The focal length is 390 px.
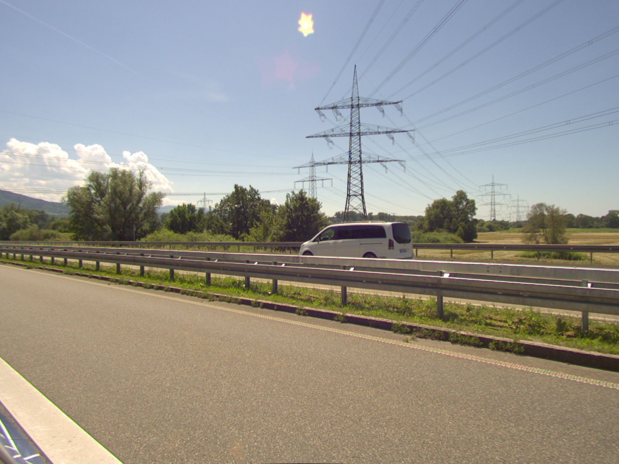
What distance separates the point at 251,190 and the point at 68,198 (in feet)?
107

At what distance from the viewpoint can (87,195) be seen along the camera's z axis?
7178 cm

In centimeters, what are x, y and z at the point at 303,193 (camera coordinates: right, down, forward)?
(-66, -414, 4226)

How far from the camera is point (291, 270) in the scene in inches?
325

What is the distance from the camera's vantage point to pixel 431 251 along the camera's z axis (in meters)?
13.3

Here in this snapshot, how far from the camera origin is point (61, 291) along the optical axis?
10.8m

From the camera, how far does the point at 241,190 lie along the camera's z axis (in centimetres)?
7139

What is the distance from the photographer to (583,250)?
54.5ft

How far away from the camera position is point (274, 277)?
8.59 metres

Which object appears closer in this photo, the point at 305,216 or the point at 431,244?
the point at 431,244

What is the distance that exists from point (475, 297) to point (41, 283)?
13.6 meters

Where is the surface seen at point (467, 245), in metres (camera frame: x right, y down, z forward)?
(5.50, 0.46, 13.53)

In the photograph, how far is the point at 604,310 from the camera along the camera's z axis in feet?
15.7

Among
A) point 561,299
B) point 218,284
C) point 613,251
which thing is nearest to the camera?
point 561,299

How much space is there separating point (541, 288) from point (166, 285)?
9.18 meters

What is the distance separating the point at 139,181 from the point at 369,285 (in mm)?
77343

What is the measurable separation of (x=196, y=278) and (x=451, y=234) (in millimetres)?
8437

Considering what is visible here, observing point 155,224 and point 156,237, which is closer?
point 156,237

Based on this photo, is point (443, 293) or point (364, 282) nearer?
point (443, 293)

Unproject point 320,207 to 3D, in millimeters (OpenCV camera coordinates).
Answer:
(1224, -2749, 43668)

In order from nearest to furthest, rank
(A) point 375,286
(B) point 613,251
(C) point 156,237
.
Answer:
(A) point 375,286 → (B) point 613,251 → (C) point 156,237

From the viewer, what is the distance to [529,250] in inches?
704

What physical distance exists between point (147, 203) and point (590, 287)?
255 ft
